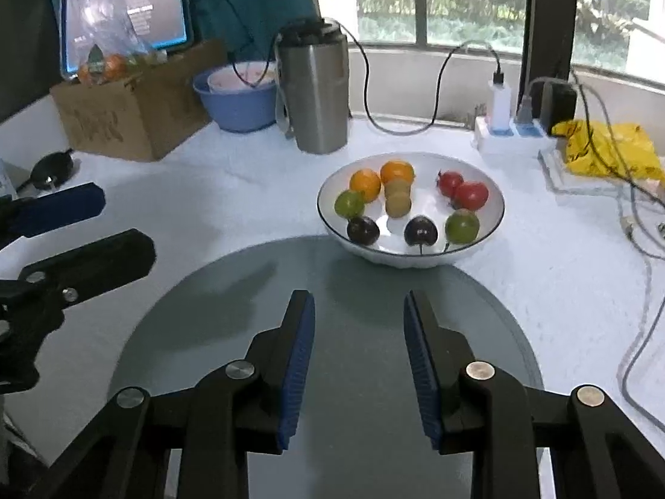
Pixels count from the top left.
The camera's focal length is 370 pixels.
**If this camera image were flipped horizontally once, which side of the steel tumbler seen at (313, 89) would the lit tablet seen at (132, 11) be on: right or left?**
right

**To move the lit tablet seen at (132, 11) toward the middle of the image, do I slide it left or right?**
right

